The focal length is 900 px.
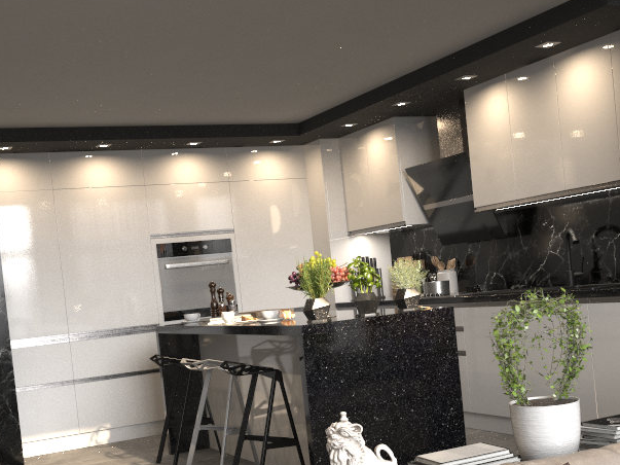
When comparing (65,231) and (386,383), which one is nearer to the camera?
(386,383)

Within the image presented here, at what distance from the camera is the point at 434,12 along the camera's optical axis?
472 centimetres

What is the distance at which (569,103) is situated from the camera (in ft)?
17.8

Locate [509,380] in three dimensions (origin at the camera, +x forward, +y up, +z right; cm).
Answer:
(278, -46, 62)

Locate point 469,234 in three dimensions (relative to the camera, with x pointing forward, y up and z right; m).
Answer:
(6.73, -0.02, 1.18)

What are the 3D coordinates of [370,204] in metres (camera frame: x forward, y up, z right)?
(7.41, 0.22, 0.49)

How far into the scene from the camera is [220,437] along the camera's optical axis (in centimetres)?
612

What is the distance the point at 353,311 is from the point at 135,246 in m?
2.46

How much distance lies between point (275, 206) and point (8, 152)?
225 cm

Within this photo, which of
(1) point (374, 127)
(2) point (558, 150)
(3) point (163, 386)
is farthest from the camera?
(1) point (374, 127)

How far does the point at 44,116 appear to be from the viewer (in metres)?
6.14

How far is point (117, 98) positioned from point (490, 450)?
3.91 metres

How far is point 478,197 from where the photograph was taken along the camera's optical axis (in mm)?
6201

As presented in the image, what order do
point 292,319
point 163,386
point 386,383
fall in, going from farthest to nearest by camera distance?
point 163,386, point 292,319, point 386,383

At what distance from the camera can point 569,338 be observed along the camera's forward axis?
2856mm

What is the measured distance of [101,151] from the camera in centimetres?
714

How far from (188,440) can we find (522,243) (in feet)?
9.02

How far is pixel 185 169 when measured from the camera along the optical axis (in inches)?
293

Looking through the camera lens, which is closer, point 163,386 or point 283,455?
point 283,455

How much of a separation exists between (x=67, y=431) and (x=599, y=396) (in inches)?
156

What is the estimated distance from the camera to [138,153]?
23.9 ft

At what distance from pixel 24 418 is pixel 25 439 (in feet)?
0.54

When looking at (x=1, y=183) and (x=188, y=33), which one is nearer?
(x=188, y=33)
